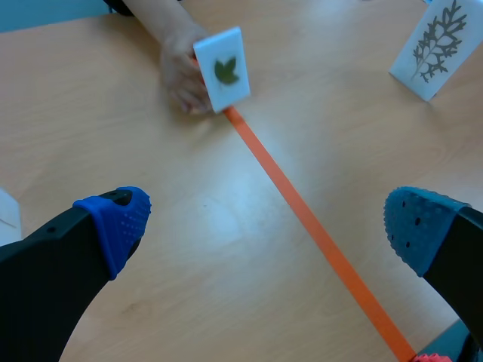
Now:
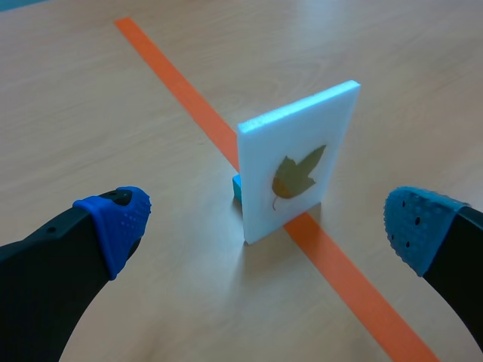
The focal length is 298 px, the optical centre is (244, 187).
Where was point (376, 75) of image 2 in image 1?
[316, 82]
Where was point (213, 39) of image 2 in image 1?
hidden
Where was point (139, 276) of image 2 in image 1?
[184, 160]
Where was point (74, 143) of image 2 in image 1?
[148, 99]
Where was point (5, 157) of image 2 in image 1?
[113, 102]
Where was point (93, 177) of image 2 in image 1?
[159, 117]
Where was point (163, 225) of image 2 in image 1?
[195, 141]
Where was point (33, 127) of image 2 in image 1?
[125, 88]
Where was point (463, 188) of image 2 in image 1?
[341, 143]
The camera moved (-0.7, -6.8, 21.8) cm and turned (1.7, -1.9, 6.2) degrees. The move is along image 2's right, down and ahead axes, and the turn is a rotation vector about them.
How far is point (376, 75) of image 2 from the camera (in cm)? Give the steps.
Match in image 1: (316, 82)
Lens distortion: small
Corrected for the turn = (316, 82) rotated by (-1.7, 1.9, -6.2) degrees = (314, 83)
Disparity in x = 314 - 376 = -62 px
Pixels from centre = 314 - 244 = 70 px
Depth = (focal length × move right - pixels from centre × move ahead) / disparity = (298 × (-0.7) - 70 × 21.8) / (-62) = (-208.6 - 1526) / (-62) = -1734.6 / (-62) = 28.0 cm
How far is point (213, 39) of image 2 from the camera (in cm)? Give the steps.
Match in image 1: hidden, so can't triangulate
Depth by eye ≈ 31.5 cm
